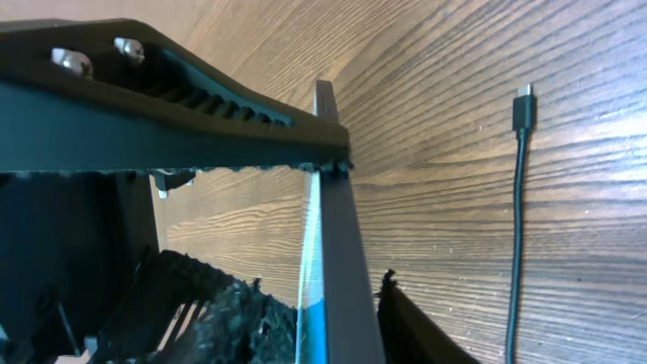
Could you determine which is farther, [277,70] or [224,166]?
[277,70]

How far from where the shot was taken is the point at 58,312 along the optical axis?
0.331 feet

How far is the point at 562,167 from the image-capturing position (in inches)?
7.24

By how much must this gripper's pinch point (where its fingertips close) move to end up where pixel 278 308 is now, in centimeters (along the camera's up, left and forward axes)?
(-1.7, 1.7, 3.7)

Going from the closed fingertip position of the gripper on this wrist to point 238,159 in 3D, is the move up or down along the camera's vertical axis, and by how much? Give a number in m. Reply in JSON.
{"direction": "up", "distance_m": 0.039}

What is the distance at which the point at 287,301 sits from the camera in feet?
1.331

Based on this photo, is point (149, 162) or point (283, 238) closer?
point (149, 162)

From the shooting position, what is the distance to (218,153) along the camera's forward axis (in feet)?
0.230

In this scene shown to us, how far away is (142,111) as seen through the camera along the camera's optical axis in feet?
0.206

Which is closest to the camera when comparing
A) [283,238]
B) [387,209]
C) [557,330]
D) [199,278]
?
[199,278]

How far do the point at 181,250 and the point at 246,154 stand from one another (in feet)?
2.475

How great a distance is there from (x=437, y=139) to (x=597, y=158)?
0.096 m

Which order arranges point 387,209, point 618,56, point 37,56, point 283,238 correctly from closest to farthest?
point 37,56 → point 618,56 → point 387,209 → point 283,238

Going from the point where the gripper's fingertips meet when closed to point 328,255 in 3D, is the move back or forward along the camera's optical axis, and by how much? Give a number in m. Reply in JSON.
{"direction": "back", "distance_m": 0.031}

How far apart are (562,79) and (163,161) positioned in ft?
0.694

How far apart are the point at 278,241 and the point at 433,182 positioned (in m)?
0.234

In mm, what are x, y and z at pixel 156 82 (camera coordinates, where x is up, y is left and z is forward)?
(27, 46, 91)

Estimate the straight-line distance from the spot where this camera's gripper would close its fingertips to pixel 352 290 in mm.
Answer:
39

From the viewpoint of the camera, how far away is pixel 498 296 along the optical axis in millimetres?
212

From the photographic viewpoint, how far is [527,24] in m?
0.197

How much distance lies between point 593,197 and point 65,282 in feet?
0.779

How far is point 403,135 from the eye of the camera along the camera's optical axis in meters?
0.268

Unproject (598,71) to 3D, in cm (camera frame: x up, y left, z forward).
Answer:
(5.7, -14.6, 17.1)

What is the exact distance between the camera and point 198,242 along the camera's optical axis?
658 millimetres

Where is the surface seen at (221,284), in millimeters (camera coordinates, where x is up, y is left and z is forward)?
(-45, 43, 143)

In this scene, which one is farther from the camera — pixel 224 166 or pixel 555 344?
pixel 555 344

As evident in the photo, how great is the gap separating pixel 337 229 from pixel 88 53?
6.9 centimetres
